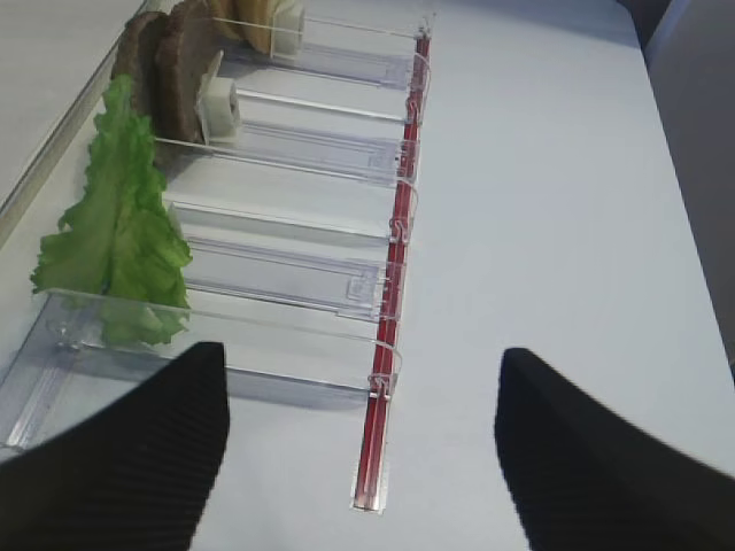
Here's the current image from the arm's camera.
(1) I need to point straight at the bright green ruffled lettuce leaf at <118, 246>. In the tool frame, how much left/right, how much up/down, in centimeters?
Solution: left 12.1 cm, then down 2.7 cm
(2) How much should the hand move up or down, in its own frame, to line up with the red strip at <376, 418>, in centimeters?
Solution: down 11.6 cm
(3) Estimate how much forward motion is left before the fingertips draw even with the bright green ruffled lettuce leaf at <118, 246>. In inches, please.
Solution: 6.0 in
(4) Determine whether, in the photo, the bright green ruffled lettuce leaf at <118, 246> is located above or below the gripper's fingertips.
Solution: above
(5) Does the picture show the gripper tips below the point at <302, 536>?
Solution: no
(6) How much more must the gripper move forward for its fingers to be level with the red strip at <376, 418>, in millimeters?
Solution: 135 mm
